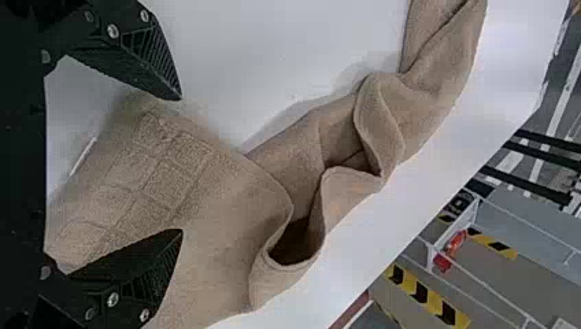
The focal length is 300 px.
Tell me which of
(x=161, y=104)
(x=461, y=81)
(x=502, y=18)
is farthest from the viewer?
(x=502, y=18)

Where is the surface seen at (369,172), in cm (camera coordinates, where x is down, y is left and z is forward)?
(1.0, -8.7, 34.7)

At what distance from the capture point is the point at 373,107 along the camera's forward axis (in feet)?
1.02

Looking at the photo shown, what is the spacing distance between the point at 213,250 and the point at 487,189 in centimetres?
271.2

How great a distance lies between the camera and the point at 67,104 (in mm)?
188

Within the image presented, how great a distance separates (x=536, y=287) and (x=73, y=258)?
2.44 metres

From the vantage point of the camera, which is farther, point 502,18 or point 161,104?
point 502,18

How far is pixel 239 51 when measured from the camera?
0.792 ft

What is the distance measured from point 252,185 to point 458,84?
0.966ft

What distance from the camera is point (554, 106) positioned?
177.93 inches

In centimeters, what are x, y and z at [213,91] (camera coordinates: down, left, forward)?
(-5.8, 6.6, 24.1)

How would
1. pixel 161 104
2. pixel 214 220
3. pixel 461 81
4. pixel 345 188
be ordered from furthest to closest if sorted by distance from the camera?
1. pixel 461 81
2. pixel 345 188
3. pixel 214 220
4. pixel 161 104

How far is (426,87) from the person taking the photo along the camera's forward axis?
365mm

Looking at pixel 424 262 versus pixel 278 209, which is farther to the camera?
pixel 424 262

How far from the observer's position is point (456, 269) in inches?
79.54

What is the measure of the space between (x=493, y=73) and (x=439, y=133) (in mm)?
179

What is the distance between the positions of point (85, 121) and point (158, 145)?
48 mm

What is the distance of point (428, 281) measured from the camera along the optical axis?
2002 mm

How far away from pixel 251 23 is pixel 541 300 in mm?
2369

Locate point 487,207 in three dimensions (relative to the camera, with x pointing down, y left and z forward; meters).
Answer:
(0.308, -1.332, 2.046)

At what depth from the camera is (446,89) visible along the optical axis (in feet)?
1.21

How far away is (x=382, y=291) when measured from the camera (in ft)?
7.93
